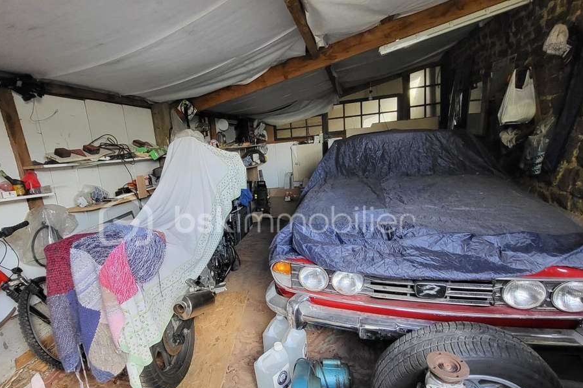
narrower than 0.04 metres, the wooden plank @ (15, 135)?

No

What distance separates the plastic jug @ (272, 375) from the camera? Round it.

1.4 metres

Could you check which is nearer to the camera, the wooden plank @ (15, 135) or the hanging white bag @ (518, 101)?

The wooden plank

